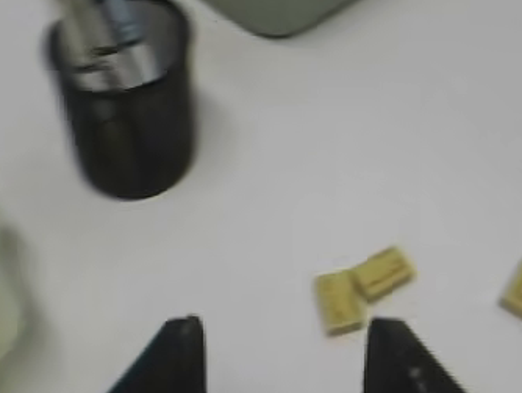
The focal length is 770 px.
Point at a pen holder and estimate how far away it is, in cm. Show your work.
Location: (133, 133)
Edges: (65, 114), (188, 77)
Span in the image = √((188 - 65)² + (114 - 77)²) = 128 px
Real span ≈ 7.2 cm
Depth = focal length · real span / span in the image = 770 · 7.2 / 128 = 43.3 cm
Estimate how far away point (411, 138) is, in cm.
50.6
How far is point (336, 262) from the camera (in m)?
0.451
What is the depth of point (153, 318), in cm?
43.0
